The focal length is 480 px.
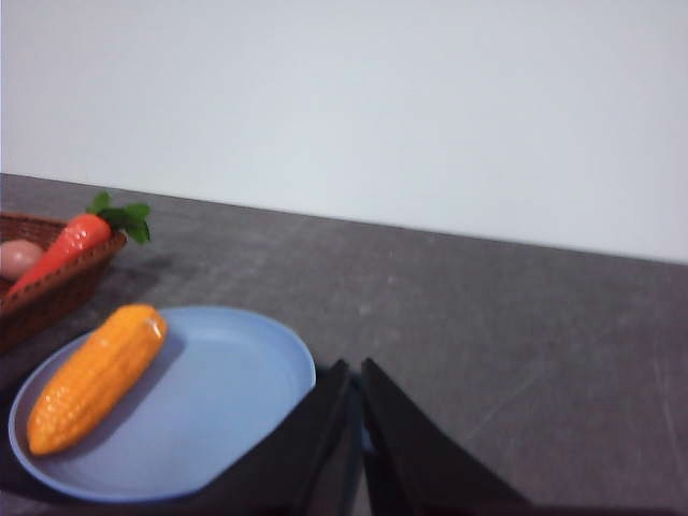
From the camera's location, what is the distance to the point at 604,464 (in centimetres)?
34.0

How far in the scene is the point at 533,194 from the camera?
0.692 metres

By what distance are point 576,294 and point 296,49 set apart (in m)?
0.491

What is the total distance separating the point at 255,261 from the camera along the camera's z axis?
60.7 cm

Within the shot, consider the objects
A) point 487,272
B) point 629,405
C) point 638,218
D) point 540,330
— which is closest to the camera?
point 629,405

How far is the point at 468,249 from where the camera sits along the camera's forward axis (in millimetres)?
691

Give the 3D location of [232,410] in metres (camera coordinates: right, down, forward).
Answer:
(-0.087, 0.112, 0.353)

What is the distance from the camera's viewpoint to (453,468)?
7.3 cm

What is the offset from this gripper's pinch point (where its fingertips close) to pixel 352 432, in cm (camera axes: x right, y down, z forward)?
(-0.1, 9.5, 21.9)

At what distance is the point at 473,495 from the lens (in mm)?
67

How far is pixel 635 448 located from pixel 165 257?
0.524 meters

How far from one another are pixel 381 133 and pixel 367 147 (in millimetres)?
29

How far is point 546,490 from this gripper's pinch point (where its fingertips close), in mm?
260

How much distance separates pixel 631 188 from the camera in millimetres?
660

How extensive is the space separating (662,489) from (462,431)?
133mm

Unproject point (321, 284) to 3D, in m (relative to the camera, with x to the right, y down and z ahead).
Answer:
(-0.036, 0.032, 0.563)

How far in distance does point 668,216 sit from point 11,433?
2.477 ft

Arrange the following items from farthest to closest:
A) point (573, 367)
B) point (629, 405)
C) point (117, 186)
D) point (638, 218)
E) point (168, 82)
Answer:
point (117, 186) > point (168, 82) > point (638, 218) > point (573, 367) > point (629, 405)

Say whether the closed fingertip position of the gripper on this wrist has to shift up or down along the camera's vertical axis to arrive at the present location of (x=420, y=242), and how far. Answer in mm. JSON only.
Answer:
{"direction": "up", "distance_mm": 50}

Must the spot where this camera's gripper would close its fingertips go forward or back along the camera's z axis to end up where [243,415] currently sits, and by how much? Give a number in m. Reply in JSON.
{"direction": "forward", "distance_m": 0.225}

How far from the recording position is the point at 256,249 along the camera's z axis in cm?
64.3

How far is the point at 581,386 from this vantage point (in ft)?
1.374

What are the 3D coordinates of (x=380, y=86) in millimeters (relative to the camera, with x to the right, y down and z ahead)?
(38, -237, 675)

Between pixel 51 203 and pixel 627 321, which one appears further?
pixel 51 203

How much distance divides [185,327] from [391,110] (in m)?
0.424

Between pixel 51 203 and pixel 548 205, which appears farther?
pixel 51 203

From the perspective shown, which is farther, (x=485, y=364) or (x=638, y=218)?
(x=638, y=218)
